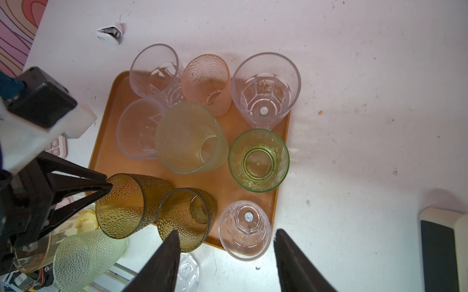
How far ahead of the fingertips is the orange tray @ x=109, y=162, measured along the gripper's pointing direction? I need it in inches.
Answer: About 9.2 in
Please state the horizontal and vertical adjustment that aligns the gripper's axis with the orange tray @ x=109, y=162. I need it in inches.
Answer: Left: 9.3 in and down: 3.9 in
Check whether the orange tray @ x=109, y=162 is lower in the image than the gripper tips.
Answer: No
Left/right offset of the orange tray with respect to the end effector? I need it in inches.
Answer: Left: 9.3 in
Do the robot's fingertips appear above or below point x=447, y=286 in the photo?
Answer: Above
